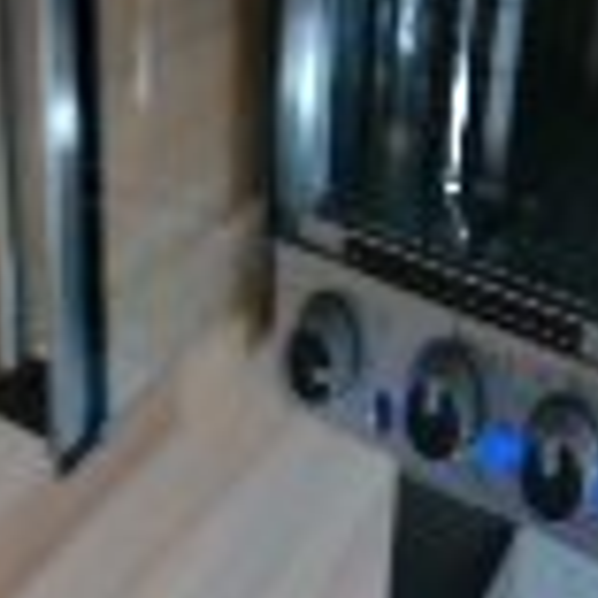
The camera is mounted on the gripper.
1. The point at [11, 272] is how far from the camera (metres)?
Maybe 0.343 metres.
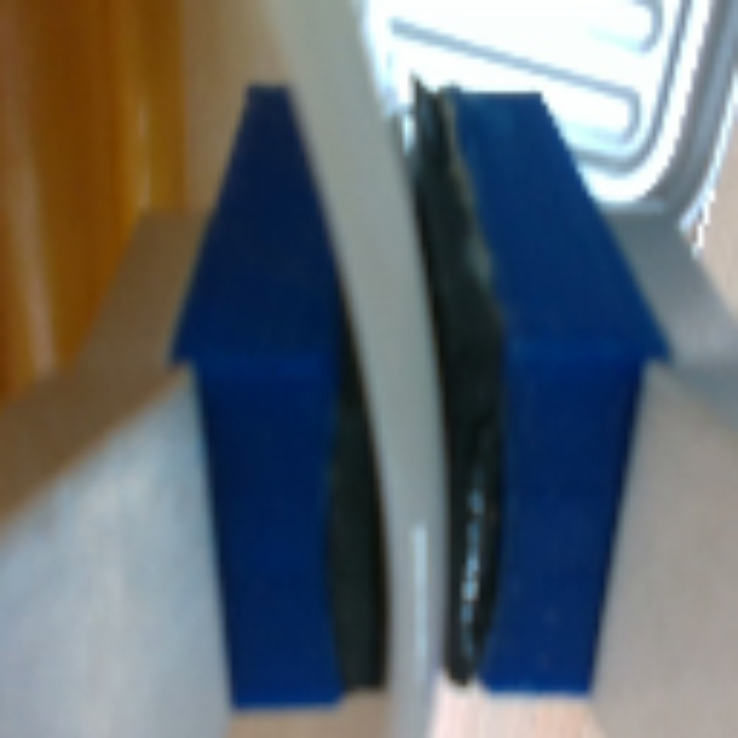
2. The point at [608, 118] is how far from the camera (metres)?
Maybe 0.325 metres.
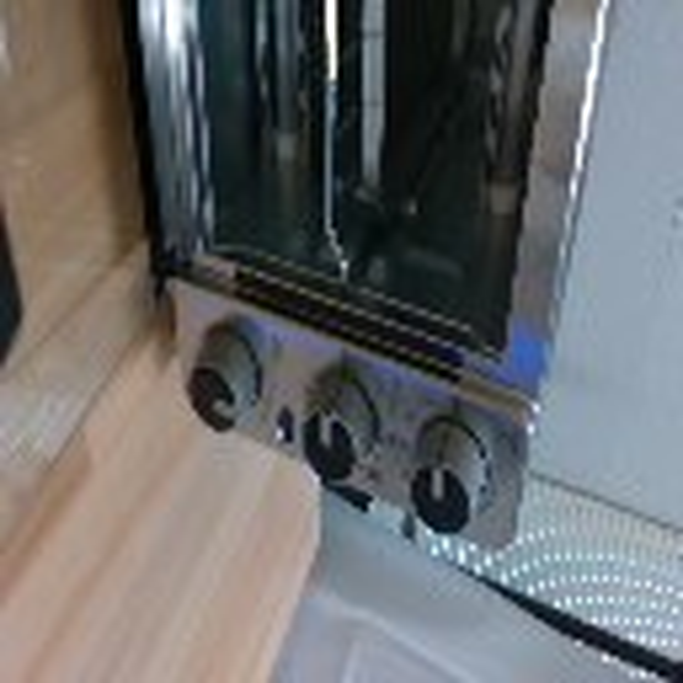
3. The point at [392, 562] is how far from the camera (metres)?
Maybe 0.866 metres.
